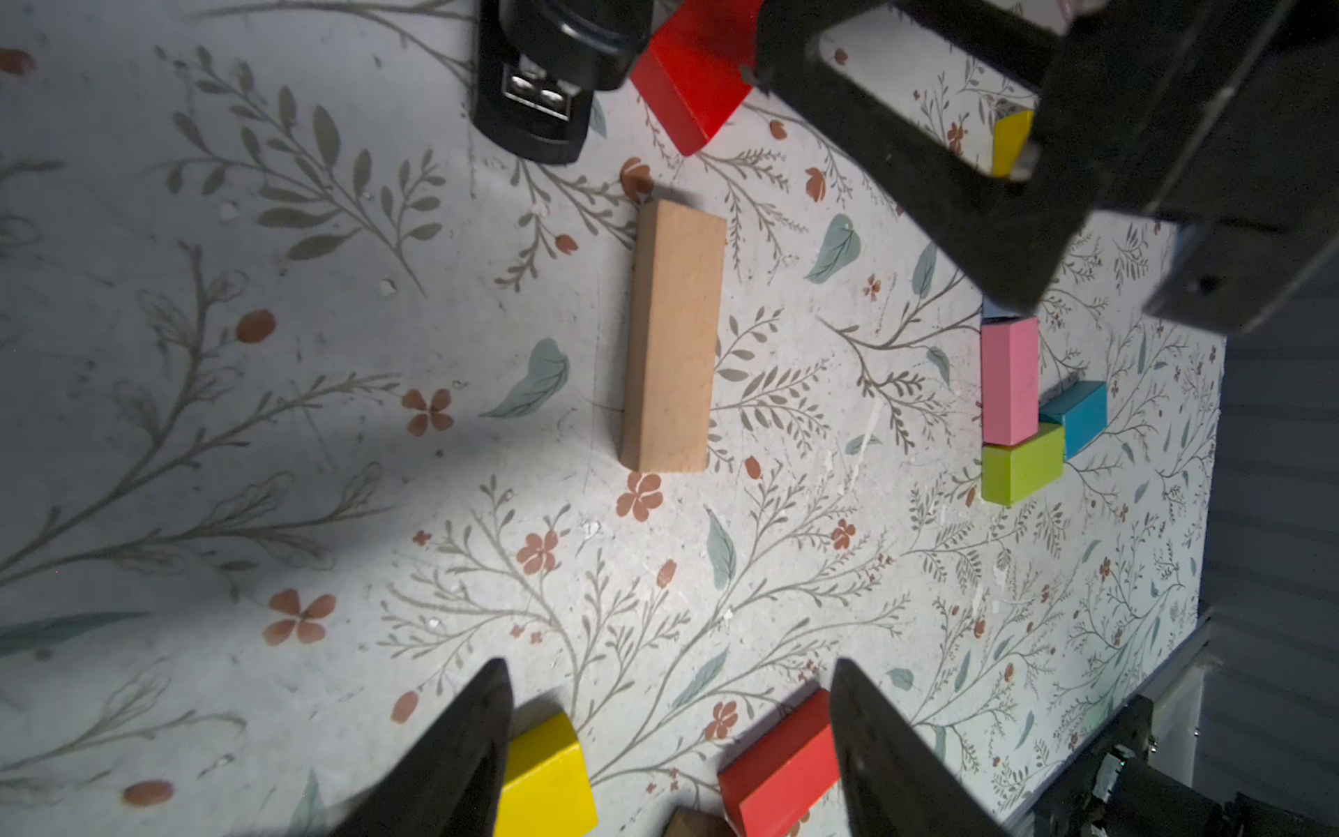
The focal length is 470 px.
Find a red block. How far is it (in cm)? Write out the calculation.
Location: (774, 782)
Endpoints: (763, 737), (817, 801)
Apparent size = sqrt((817 - 763)^2 + (801 - 737)^2) = 84 px
Real size: about 3.3 cm
Distance from the camera = focal length * real size / apparent size = 470 * 3.3 / 84 = 18.5 cm
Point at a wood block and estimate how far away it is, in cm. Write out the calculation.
Location: (681, 236)
Endpoints: (629, 334), (715, 341)
Apparent size = sqrt((715 - 629)^2 + (341 - 334)^2) = 86 px
Real size: about 2.7 cm
Distance from the camera = focal length * real size / apparent size = 470 * 2.7 / 86 = 14.8 cm
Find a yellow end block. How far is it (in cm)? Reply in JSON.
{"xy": [546, 803], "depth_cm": 13.3}
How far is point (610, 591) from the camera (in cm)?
15.3
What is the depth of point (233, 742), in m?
0.108
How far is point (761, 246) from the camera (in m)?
0.170
